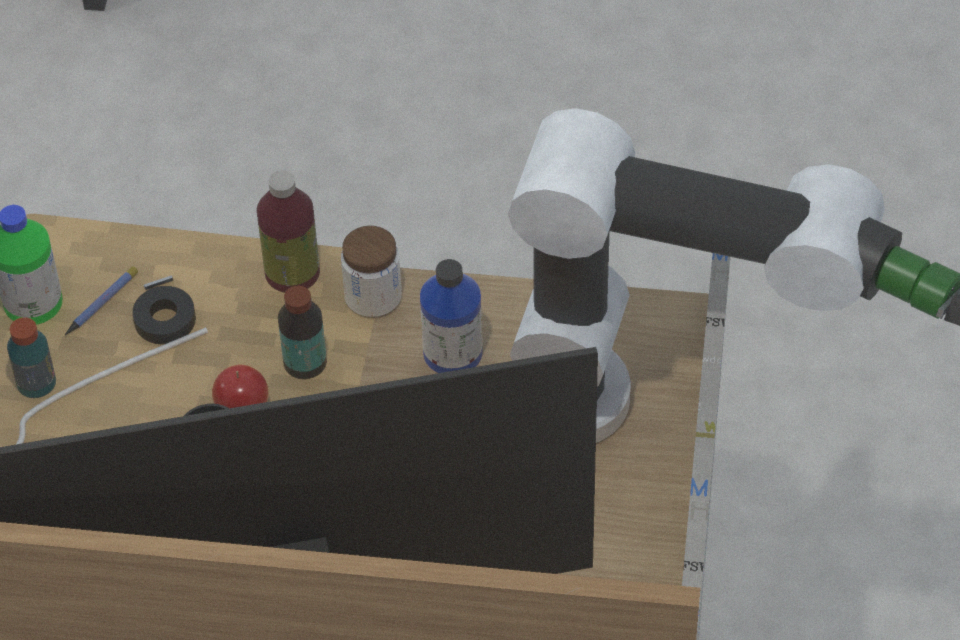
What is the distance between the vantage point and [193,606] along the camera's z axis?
2.539 meters

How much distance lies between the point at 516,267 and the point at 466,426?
1.782 m

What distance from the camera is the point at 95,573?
2.514 m

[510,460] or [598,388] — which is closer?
[510,460]

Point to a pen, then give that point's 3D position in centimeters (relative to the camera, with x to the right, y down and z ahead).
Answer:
(103,299), at (-44.0, -2.4, 322.9)

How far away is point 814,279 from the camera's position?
9.414ft

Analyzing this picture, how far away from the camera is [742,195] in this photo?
2847mm

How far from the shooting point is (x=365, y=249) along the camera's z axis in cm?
315.6

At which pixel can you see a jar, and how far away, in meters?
[371, 271], 3.148 meters

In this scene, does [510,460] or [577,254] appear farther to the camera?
[577,254]

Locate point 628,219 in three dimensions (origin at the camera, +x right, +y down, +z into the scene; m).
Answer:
(0.152, -0.103, 2.823)

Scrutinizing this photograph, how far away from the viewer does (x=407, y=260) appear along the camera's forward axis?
4.385 m

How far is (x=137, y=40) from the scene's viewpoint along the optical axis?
4690 millimetres

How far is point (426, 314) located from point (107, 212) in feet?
4.847

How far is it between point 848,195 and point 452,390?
21.83 inches

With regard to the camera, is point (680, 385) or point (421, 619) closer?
point (421, 619)

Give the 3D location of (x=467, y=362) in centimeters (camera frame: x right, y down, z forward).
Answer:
(-1.4, 4.8, 315.1)

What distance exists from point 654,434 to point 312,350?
0.397m

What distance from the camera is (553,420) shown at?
8.598 ft
